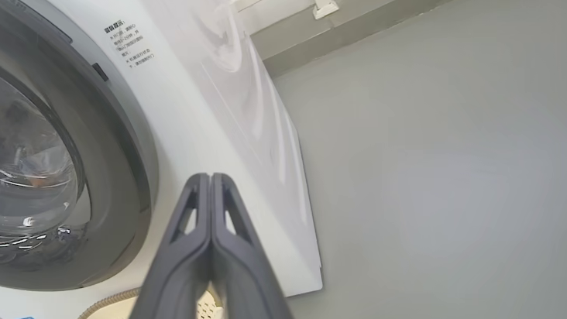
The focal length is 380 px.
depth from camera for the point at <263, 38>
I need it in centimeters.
122.0 cm
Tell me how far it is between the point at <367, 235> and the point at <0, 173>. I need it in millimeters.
587 mm
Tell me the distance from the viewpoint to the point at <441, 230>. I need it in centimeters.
62.2 cm
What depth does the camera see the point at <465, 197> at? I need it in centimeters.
65.0 cm
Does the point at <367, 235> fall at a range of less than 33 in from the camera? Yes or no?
Yes
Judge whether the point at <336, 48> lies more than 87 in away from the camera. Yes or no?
No
